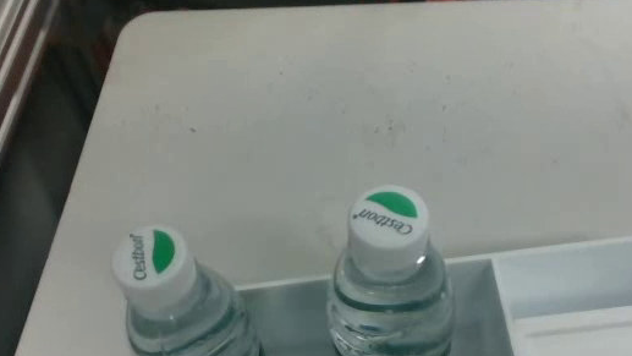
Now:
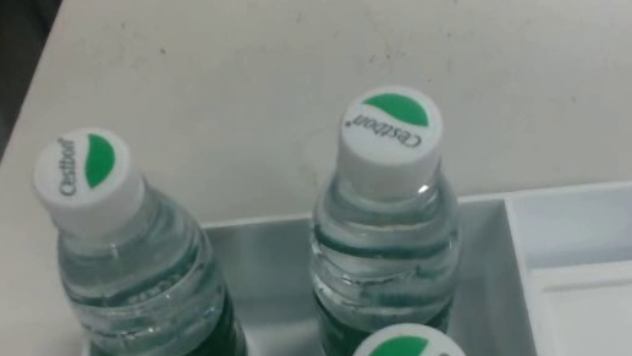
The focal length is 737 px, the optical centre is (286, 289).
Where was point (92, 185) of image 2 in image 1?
[158, 271]
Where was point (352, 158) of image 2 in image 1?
[359, 242]
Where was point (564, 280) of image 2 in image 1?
[543, 326]
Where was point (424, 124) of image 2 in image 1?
[414, 216]
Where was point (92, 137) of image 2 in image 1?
[156, 233]
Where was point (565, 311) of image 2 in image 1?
[545, 352]
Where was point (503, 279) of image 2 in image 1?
[494, 325]
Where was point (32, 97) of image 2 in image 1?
[80, 174]
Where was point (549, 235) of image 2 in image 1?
[533, 286]
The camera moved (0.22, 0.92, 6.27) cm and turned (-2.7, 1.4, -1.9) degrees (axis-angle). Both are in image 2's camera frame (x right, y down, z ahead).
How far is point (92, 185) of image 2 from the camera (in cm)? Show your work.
In image 1: (158, 271)
Lens distortion: small
Without the rotation = (158, 271) rotated by (2.7, -1.4, 1.9) degrees = (140, 231)
Shift in x = 140 - 92 = 48 px
Pixels from centre = 140 - 286 = -146 px
Depth = (focal length * move right - pixels from centre * move ahead) / shift = (737 * 0.22 - (-146) * 6.27) / 48 = (162.14 - (-915.42)) / 48 = 1077.56 / 48 = 22.4 cm
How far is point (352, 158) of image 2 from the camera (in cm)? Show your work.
In image 1: (359, 242)
Lens distortion: small
Without the rotation = (359, 242) rotated by (2.7, -1.4, 1.9) degrees = (343, 209)
Shift in y = 209 - 158 = 51 px
Pixels from centre = 209 - 289 = -80 px
Depth = (focal length * move down - pixels from centre * move ahead) / shift = (737 * 0.92 - (-80) * 6.27) / 51 = (678.04 - (-501.6)) / 51 = 1179.64 / 51 = 23.1 cm
